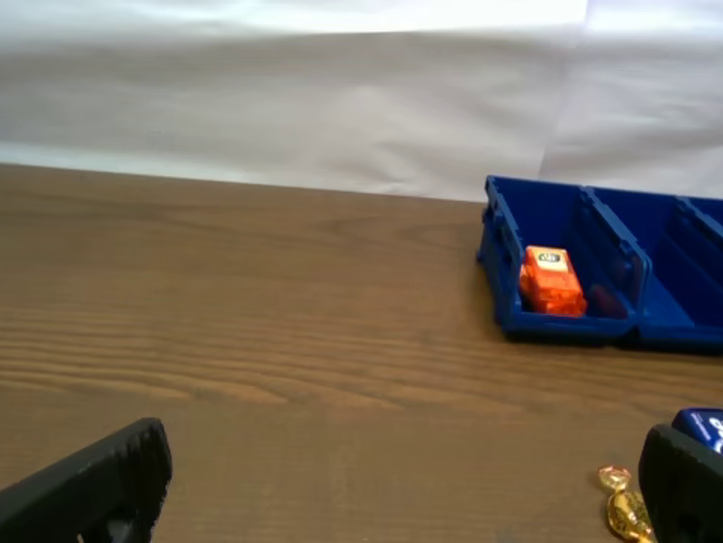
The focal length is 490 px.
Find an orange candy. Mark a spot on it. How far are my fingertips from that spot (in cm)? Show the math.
Where the fingertips would meet: at (395, 453), depth ≈ 9.6 cm
Orange candy: at (550, 287), depth ≈ 38.8 cm
Forward = object depth - fingertip depth = 38.8 - 9.6 = 29.2 cm
Right of the fingertips ≈ 12.4 cm
Down from the fingertips ≈ -2.4 cm
Distance = sqrt(forward^2 + right^2 + down^2) = sqrt(29.2^2 + 12.4^2 + (-2.4)^2) = 31.8 cm
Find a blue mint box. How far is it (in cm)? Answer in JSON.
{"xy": [711, 424], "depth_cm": 30.3}
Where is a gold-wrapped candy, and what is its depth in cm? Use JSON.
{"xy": [627, 518], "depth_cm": 26.3}
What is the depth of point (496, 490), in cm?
28.1
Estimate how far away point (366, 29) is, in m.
0.523
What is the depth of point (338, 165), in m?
0.602
